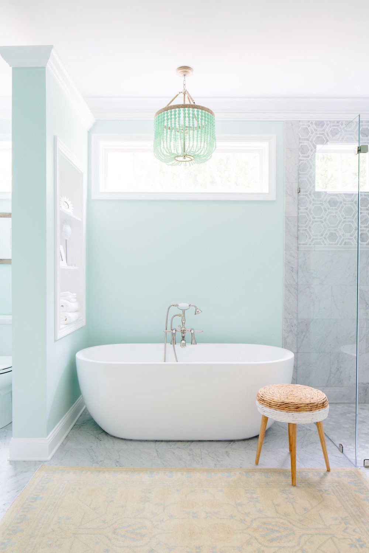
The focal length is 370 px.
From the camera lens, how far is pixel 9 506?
183cm

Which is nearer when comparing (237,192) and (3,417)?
(3,417)

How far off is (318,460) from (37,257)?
6.96 feet

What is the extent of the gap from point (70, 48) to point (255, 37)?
3.97ft

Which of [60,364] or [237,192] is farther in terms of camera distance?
[237,192]

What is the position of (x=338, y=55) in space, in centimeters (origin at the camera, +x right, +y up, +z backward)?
(106, 152, -257)

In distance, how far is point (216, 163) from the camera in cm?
347

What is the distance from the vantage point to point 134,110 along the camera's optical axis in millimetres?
3303

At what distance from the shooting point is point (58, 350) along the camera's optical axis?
2.52 meters

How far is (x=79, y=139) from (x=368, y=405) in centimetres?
289

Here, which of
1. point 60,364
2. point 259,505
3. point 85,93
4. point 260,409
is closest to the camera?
point 259,505

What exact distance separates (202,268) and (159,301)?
481 millimetres

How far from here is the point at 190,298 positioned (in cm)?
336

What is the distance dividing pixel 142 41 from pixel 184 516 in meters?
2.73

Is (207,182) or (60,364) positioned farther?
(207,182)

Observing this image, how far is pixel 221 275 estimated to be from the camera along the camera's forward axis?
3354mm

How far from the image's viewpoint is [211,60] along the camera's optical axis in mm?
2615

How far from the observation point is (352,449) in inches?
93.1

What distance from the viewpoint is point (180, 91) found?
3088 millimetres

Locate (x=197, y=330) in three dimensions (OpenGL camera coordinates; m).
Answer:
(0.12, -0.47, -3.26)

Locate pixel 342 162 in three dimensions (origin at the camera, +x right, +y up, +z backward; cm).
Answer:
(104, 75, -247)

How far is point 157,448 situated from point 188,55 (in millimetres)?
2650

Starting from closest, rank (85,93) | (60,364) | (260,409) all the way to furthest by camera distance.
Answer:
1. (260,409)
2. (60,364)
3. (85,93)
